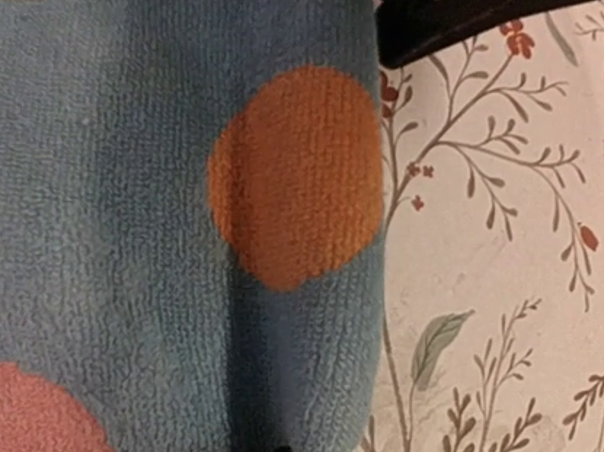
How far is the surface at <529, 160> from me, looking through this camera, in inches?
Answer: Roughly 5.9 inches.
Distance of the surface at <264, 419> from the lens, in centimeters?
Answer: Roughly 9.0 centimeters.
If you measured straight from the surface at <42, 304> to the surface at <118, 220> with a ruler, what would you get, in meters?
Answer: Roughly 0.023 meters.
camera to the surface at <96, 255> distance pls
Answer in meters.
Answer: Roughly 0.091 meters.
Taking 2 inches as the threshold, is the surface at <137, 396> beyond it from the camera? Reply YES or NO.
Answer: YES.
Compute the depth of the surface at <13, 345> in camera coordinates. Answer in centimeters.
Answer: Roughly 8.2 centimeters.
